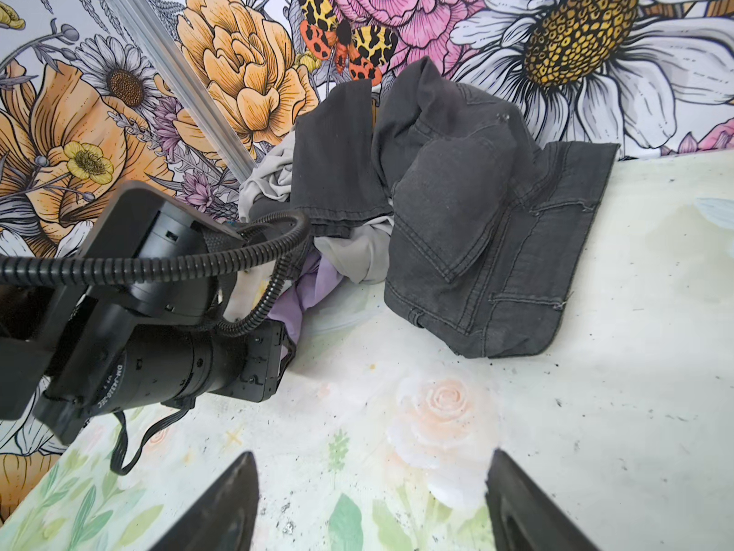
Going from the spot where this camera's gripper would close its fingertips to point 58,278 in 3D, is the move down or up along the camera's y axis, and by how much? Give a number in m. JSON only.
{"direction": "up", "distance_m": 0.054}

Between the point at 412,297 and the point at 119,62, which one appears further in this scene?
the point at 119,62

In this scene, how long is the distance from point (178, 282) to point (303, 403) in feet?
0.686

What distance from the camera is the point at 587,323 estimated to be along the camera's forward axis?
0.263 meters

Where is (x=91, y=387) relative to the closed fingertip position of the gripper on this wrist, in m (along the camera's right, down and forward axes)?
(-0.146, 0.001, 0.072)

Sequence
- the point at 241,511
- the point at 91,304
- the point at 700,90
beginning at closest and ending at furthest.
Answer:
1. the point at 241,511
2. the point at 91,304
3. the point at 700,90

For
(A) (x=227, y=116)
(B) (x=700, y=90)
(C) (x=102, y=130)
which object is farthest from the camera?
(A) (x=227, y=116)

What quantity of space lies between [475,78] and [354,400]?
15.88 inches

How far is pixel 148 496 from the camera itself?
1.118 ft

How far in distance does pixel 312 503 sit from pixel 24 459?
527 millimetres

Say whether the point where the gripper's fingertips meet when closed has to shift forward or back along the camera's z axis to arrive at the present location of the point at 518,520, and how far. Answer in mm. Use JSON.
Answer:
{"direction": "back", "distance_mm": 24}

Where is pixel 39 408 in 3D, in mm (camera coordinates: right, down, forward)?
(-172, 66, 162)

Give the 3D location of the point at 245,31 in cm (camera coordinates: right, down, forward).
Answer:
(-19.4, -36.3, 51.7)

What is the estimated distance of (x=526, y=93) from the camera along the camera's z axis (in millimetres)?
395

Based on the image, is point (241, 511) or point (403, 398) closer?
point (241, 511)

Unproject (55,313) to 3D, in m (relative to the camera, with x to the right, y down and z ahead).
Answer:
(-0.143, 0.016, 0.144)

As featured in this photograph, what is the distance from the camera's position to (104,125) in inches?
21.16

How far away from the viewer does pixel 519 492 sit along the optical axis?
6.9 cm

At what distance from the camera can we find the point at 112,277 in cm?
13.0

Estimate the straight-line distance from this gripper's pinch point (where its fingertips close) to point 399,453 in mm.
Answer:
190

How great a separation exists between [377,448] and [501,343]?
5.43 inches

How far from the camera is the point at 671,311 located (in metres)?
0.242

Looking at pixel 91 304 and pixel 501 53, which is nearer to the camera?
pixel 91 304

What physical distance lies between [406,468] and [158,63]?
74.1cm

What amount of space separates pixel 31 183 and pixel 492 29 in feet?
2.176

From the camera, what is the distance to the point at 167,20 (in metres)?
0.564

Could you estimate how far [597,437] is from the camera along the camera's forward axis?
20.8 centimetres
